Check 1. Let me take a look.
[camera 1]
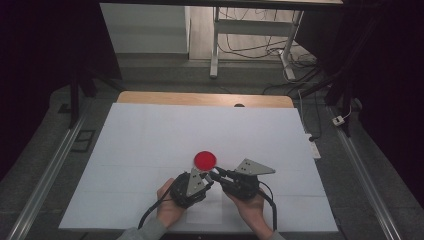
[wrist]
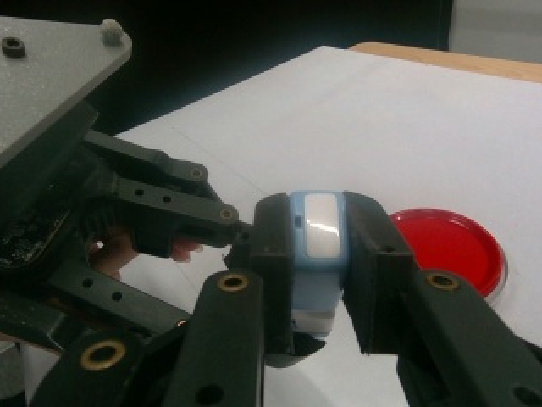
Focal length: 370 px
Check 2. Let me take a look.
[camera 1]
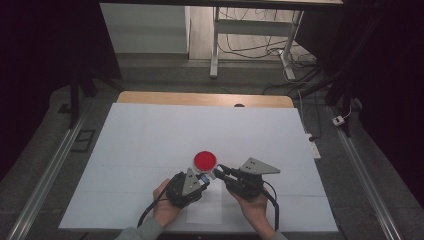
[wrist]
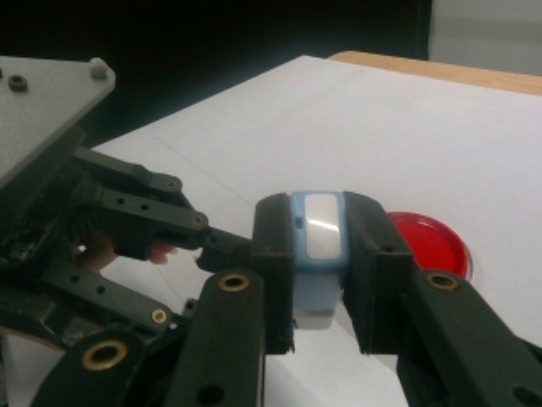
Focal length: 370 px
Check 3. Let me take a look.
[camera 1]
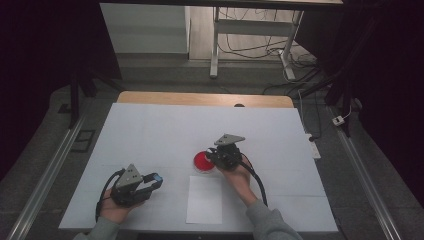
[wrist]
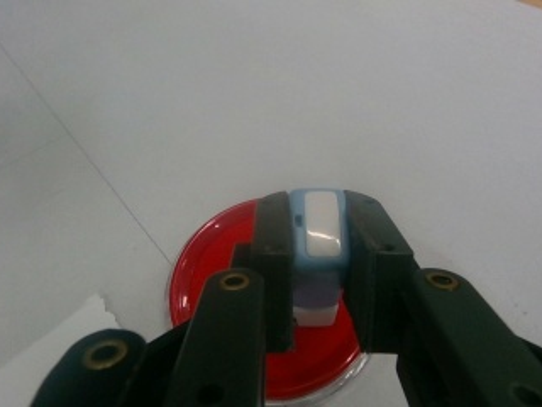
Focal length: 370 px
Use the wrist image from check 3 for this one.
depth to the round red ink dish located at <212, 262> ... 14.3 cm
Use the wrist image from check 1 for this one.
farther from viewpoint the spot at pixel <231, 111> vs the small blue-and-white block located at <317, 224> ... the spot at pixel <231, 111>
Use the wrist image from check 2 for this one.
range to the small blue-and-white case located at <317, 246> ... 8.7 cm
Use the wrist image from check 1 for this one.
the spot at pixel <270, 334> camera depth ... 7.7 cm
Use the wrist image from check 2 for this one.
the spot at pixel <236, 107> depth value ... 48.9 cm
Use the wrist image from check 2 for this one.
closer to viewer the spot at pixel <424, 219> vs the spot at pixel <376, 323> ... the spot at pixel <376, 323>
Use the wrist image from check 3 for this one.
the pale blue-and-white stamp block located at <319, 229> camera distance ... 8.9 cm
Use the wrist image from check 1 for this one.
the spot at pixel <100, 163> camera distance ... 13.5 cm
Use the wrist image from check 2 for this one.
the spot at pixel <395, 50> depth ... 136.7 cm
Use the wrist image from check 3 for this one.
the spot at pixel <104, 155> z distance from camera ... 19.9 cm
